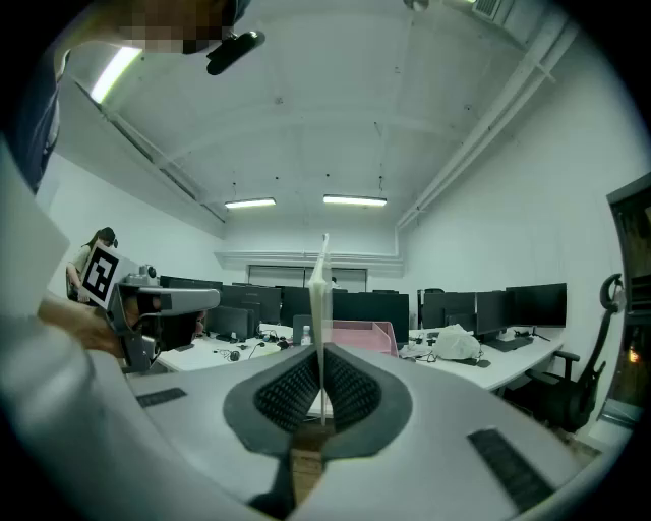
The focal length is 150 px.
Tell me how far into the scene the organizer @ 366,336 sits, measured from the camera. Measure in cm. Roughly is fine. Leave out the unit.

72

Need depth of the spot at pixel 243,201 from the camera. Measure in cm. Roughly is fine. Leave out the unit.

272

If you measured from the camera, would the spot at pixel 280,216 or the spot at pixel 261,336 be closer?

spot at pixel 261,336

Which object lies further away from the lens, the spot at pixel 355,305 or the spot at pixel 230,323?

spot at pixel 230,323

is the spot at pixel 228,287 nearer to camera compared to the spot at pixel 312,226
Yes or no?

yes

